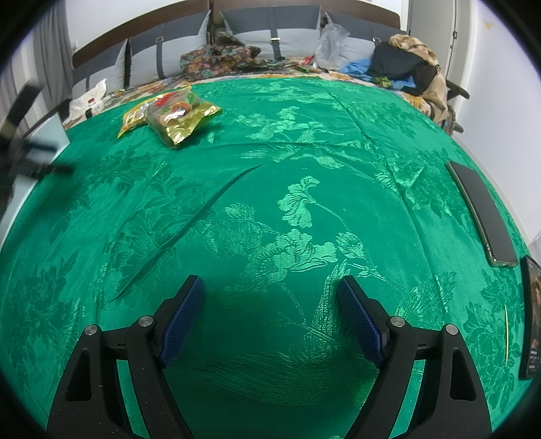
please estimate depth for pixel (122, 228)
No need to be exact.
0.15 m
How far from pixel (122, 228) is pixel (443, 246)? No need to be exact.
0.27 m
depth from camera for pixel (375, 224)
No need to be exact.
0.15 m
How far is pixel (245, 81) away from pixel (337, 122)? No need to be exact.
0.29 m
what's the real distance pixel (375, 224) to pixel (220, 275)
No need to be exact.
0.12 m
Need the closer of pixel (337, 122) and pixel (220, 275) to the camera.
pixel (220, 275)
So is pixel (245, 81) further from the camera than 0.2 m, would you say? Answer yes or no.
yes
